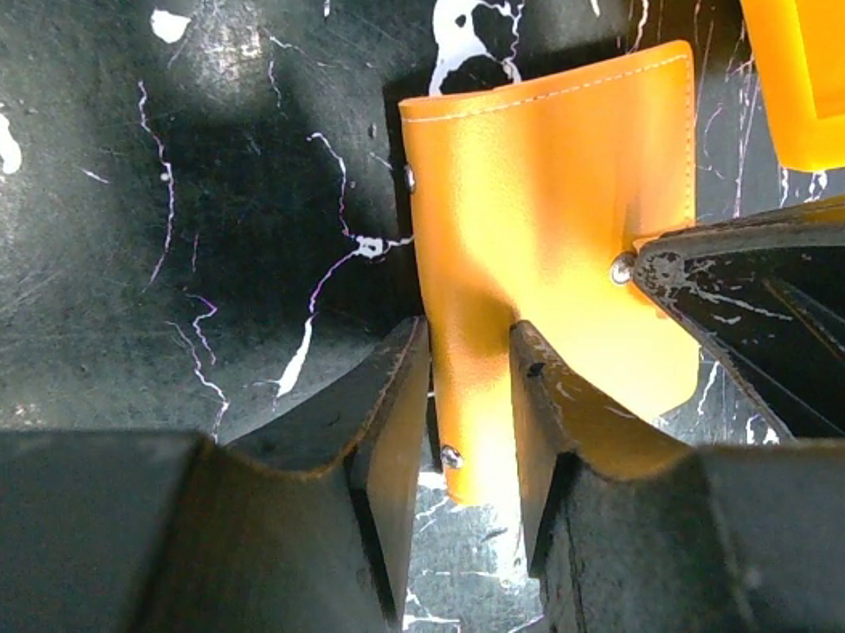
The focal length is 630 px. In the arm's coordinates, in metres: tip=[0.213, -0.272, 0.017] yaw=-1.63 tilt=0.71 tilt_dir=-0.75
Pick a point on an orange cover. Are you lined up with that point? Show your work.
Orange cover: pixel (545, 174)
Going straight down, the gripper lands at: (466, 334)
Offset right in the image ≈ 0.016 m
Offset up in the image ≈ 0.039 m
Image right, in the arm's axes = (cos(yaw), sin(yaw)) = (cos(-1.63), sin(-1.63)) = (-0.059, -0.998)
Image up, in the arm's axes = (-sin(yaw), cos(yaw)) = (0.998, -0.059)
Move = offset right × image right + offset up × image up = 0.016 × (-0.059, -0.998) + 0.039 × (0.998, -0.059) = (0.038, -0.018) m
Goal = tip + move = (0.213, -0.272) + (0.038, -0.018) = (0.251, -0.290) m
Length of the move = √(0.038² + (-0.018)²) = 0.042 m
Lined up (within 0.02 m)? 0.042 ≥ 0.02, so no
